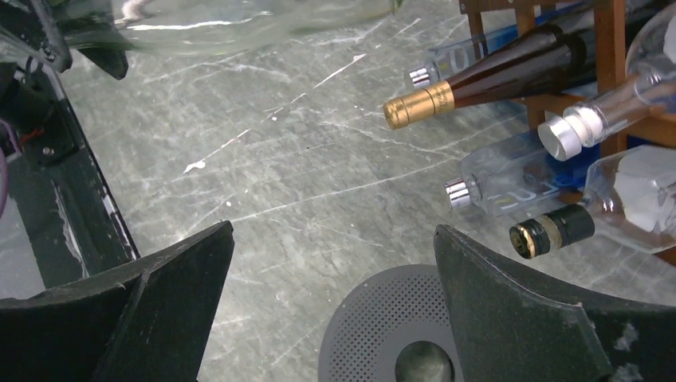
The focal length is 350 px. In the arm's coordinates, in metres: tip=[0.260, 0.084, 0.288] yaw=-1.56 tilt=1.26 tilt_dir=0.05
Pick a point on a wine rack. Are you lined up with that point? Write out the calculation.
Wine rack: pixel (655, 129)
Going straight down, the gripper lands at: (361, 289)
Offset right in the image ≈ 0.224 m
Offset up in the image ≈ 0.098 m
Image right, in the arm's axes = (cos(yaw), sin(yaw)) = (cos(-1.56), sin(-1.56)) = (0.011, -1.000)
Image up, in the arm's axes = (-sin(yaw), cos(yaw)) = (1.000, 0.011)
Move = offset right * image right + offset up * image up = 0.224 * (0.011, -1.000) + 0.098 * (1.000, 0.011) = (0.100, -0.223) m
New position = tip + move = (0.260, 0.084) + (0.100, -0.223) = (0.360, -0.139) m
Distance to move = sqrt(0.100^2 + (-0.223)^2) = 0.244 m
Lined up (within 0.02 m)? 0.244 >= 0.02, so no
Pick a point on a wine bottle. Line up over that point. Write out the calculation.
Wine bottle: pixel (543, 64)
Going straight down, the gripper lands at: (361, 289)
Offset right in the image ≈ 0.175 m
Offset up in the image ≈ 0.187 m
Image right, in the arm's axes = (cos(yaw), sin(yaw)) = (cos(-1.56), sin(-1.56)) = (0.011, -1.000)
Image up, in the arm's axes = (-sin(yaw), cos(yaw)) = (1.000, 0.011)
Move = offset right * image right + offset up * image up = 0.175 * (0.011, -1.000) + 0.187 * (1.000, 0.011) = (0.189, -0.173) m
New position = tip + move = (0.260, 0.084) + (0.189, -0.173) = (0.449, -0.089) m
Distance to move = sqrt(0.189^2 + (-0.173)^2) = 0.256 m
Already lined up (within 0.02 m)? 0.256 >= 0.02, so no
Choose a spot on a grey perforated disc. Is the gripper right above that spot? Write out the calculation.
Grey perforated disc: pixel (391, 314)
Going straight down, the gripper lands at: (361, 289)
Offset right in the image ≈ 0.028 m
Offset up in the image ≈ -0.024 m
Image right, in the arm's axes = (cos(yaw), sin(yaw)) = (cos(-1.56), sin(-1.56)) = (0.011, -1.000)
Image up, in the arm's axes = (-sin(yaw), cos(yaw)) = (1.000, 0.011)
Move = offset right * image right + offset up * image up = 0.028 * (0.011, -1.000) + (-0.024) * (1.000, 0.011) = (-0.024, -0.028) m
New position = tip + move = (0.260, 0.084) + (-0.024, -0.028) = (0.236, 0.056) m
Distance to move = sqrt((-0.024)^2 + (-0.028)^2) = 0.037 m
Lined up (within 0.02 m)? 0.037 >= 0.02, so no
